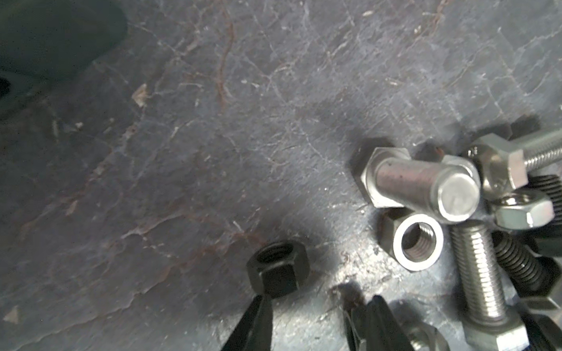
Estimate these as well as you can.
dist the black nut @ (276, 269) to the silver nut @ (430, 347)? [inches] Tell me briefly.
About 2.8 in.
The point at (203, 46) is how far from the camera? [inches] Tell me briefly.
Somewhere near 4.2 in.
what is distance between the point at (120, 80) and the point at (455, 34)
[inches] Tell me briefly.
approx 5.6 in
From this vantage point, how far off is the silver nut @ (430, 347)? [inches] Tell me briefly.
Maybe 4.2 in.
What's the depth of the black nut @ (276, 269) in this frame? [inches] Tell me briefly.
Approximately 3.9 in.
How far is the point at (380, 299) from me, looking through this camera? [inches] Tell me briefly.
Approximately 3.5 in.
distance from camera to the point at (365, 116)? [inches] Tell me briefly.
The point at (365, 116) sits about 4.4 in away.
